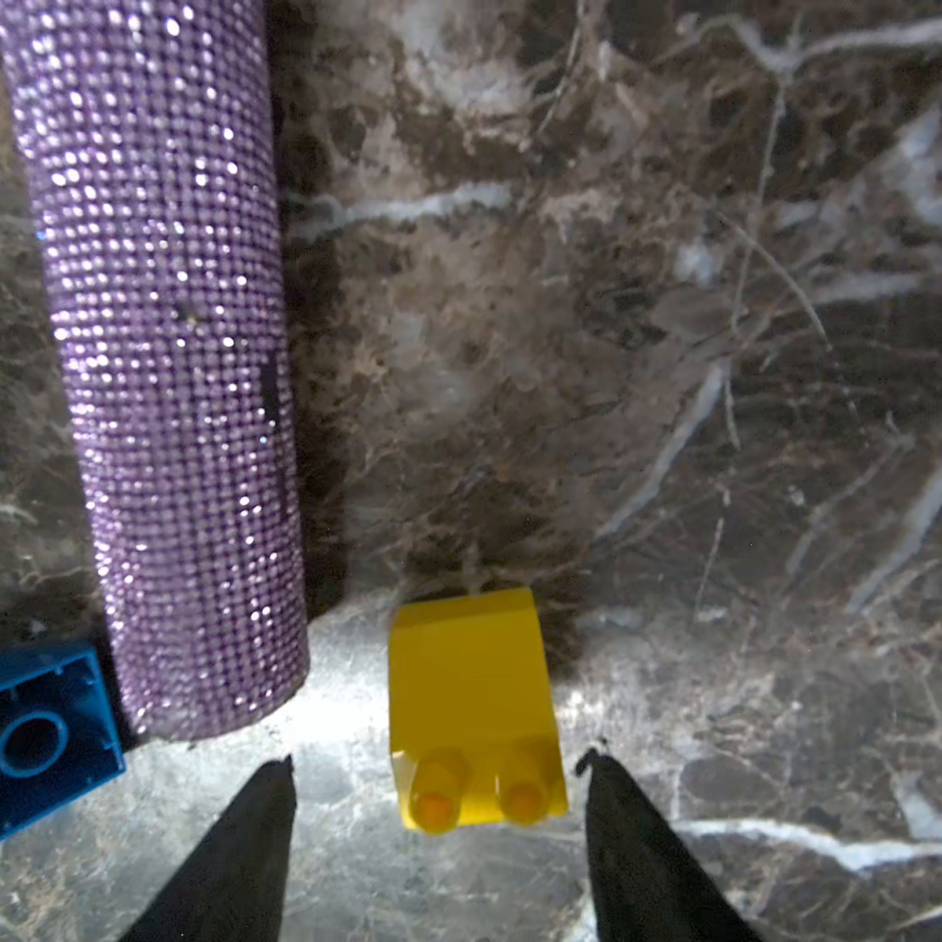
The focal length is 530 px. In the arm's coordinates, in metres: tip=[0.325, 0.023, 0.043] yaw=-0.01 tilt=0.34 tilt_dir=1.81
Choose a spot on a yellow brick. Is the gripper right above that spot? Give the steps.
Yellow brick: at (467, 685)
Spot straight below the gripper: (433, 785)
Error right in the image ≈ 0.006 m
Error up in the image ≈ 0.012 m
Image right, in the arm's axes = (cos(yaw), sin(yaw)) = (cos(-0.01), sin(-0.01)) = (1.000, -0.010)
Image up, in the arm's axes = (-sin(yaw), cos(yaw)) = (0.010, 1.000)
Move = error right × image right + error up × image up = 0.006 × (1.000, -0.010) + 0.012 × (0.010, 1.000) = (0.006, 0.012) m
Goal = tip + move = (0.325, 0.023) + (0.006, 0.012) = (0.331, 0.035) m
Length of the move = √(0.006² + 0.012²) = 0.013 m
Lined up (within 0.02 m)? 0.013 < 0.02, so yes
